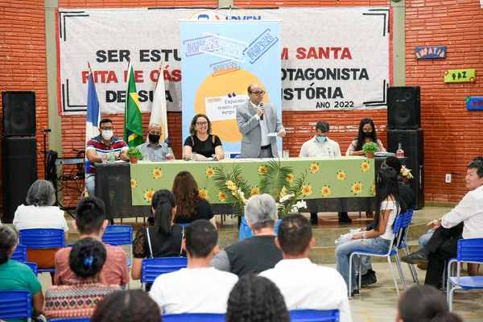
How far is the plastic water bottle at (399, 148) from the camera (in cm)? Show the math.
Endpoints: (399, 138), (400, 157)
Actual size ≈ 22.0 cm
Size in the image = √((400 − 399)² + (157 − 138)²) = 19 px
Focal length ≈ 770 px
Distance = focal length × actual size ÷ size in the image = 770 × 22.0 ÷ 19 = 891.6 cm
